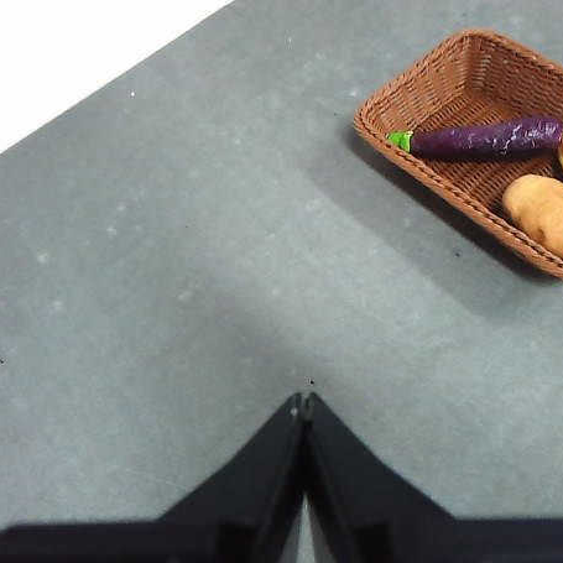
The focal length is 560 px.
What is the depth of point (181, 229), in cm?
62.6
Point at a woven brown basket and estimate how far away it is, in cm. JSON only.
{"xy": [463, 76], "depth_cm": 64.1}
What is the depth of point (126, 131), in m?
0.720
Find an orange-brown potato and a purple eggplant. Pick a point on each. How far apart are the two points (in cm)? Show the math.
Orange-brown potato: at (550, 214), depth ≈ 47.7 cm
Purple eggplant: at (480, 137), depth ≈ 54.8 cm
Gap in the image plane ≈ 9.3 cm
Depth gap = 54.8 - 47.7 = 7.1 cm
Total distance = √(gap in the image plane² + depth gap²) = √(9.3² + 7.1²) = 11.7 cm
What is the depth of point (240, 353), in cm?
53.7
